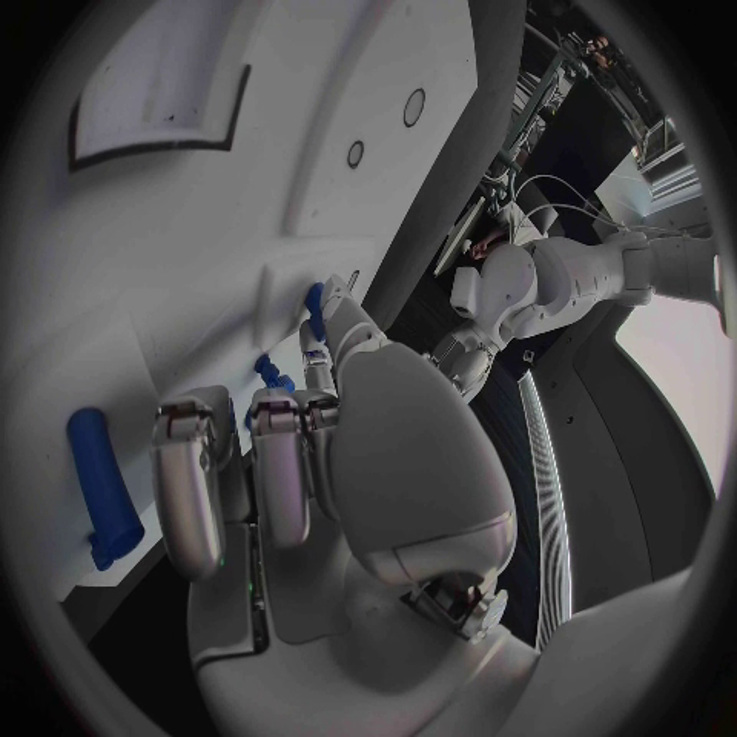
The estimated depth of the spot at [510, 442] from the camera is 154.1 centimeters.
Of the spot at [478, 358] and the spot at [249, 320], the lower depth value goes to the spot at [249, 320].
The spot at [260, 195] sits 6.8 centimeters from the camera.
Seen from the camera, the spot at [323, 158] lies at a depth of 7.4 centimeters.
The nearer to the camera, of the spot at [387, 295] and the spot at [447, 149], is the spot at [447, 149].
